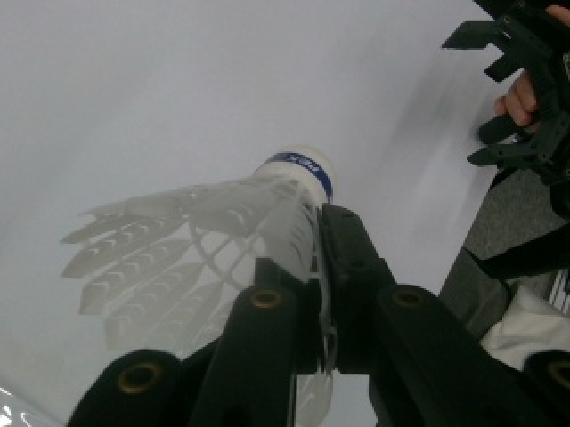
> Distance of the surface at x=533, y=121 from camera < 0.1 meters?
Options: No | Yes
No
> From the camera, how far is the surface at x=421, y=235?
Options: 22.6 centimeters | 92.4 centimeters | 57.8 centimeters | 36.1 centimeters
36.1 centimeters
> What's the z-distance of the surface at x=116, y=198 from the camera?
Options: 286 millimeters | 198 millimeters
286 millimeters
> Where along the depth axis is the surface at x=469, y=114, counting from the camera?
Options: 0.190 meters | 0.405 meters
0.405 meters
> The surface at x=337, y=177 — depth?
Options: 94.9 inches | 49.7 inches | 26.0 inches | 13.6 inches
13.6 inches
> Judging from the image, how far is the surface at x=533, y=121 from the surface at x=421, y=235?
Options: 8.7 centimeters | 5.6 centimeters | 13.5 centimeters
13.5 centimeters
